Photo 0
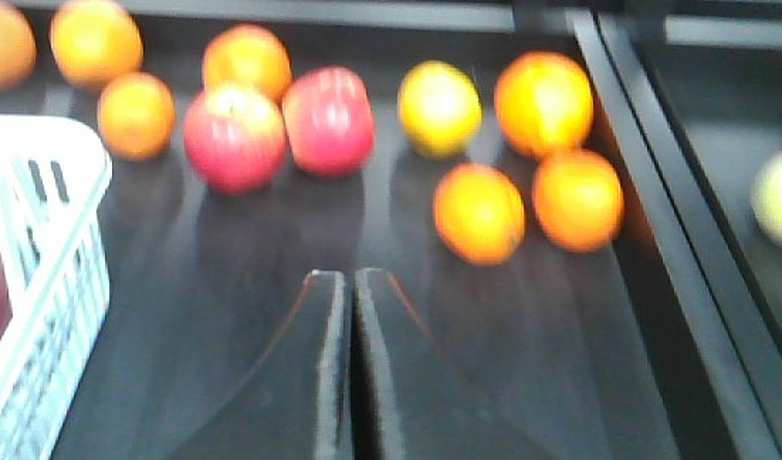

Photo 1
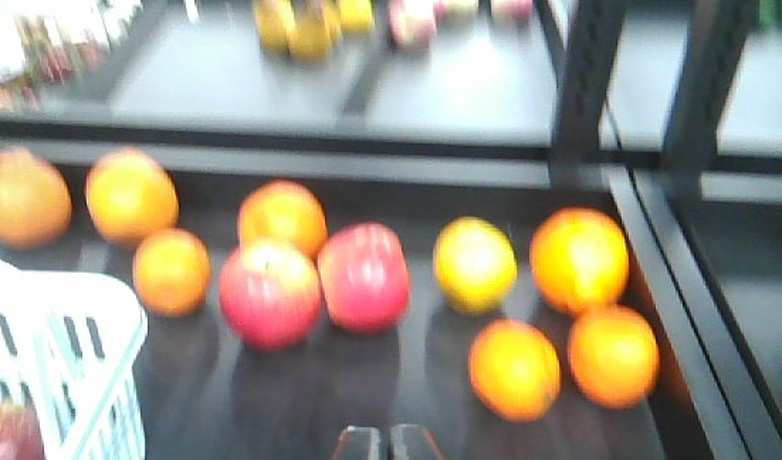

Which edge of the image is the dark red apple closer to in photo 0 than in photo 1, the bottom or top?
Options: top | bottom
top
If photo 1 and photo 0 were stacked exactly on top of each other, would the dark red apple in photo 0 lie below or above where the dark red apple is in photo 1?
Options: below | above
above
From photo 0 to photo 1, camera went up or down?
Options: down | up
up
